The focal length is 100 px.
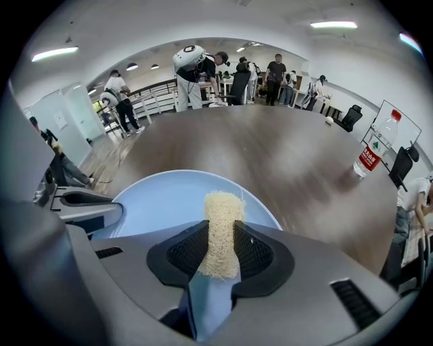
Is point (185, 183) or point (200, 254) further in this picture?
point (185, 183)

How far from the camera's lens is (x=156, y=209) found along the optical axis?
13.8 centimetres

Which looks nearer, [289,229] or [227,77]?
[289,229]

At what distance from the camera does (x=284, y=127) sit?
32.3 centimetres

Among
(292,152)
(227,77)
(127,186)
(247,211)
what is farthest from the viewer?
(227,77)

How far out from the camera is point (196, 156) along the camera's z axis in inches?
8.78

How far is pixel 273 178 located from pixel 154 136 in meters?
0.364

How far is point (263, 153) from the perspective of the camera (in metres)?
0.226

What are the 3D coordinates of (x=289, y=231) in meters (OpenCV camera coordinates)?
(0.097, 0.085, 0.118)

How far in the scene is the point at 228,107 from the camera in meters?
0.457

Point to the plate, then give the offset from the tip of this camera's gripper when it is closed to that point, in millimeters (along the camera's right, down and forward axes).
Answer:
(163,202), offset (-83, -6, 37)

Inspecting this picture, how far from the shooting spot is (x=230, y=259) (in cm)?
9.1

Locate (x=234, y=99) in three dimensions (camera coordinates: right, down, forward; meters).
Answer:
(0.187, -1.054, 1.282)

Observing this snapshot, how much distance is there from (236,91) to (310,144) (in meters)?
1.542

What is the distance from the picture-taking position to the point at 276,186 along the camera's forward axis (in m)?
0.168

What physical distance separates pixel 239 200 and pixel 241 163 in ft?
0.315

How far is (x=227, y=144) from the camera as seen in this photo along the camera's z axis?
24.9 cm

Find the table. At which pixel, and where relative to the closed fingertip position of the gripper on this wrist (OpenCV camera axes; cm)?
(230, 148), offset (2.8, -10.8, 13.1)

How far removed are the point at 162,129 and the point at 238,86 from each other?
153.1 cm
